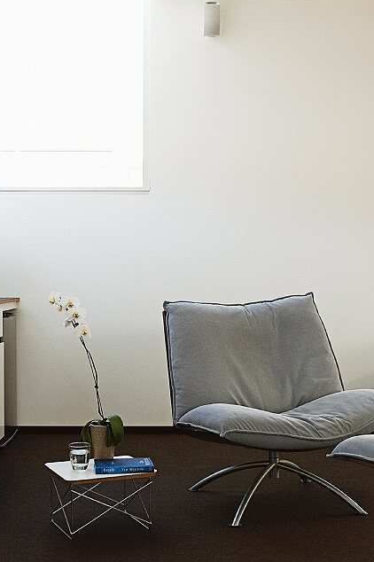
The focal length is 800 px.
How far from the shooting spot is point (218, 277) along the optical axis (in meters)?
5.18

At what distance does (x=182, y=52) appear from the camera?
17.0 ft

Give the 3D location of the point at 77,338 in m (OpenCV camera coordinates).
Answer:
(-0.69, 0.36, 5.10)

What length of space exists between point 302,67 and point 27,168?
190 centimetres

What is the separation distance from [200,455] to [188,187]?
170 centimetres

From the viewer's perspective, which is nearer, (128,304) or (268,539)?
(268,539)

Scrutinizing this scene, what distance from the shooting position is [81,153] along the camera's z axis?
205 inches

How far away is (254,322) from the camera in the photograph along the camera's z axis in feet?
12.8

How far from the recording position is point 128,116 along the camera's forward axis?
206 inches

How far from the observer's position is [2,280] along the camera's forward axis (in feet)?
16.7

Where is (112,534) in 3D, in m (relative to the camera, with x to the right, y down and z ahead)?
(-0.29, 0.98, 3.12)

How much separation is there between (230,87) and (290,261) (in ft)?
3.90

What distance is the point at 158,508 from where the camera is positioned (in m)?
3.48

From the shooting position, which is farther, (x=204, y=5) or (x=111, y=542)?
(x=204, y=5)

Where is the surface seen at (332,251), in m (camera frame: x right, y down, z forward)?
(0.95, -0.19, 5.23)

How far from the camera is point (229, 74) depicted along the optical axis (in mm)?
5193

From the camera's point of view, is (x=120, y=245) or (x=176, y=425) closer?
(x=176, y=425)

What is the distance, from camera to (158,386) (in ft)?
16.9

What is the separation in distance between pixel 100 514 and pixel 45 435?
6.01 feet

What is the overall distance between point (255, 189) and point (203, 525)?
254 centimetres

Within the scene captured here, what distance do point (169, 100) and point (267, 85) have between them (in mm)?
644
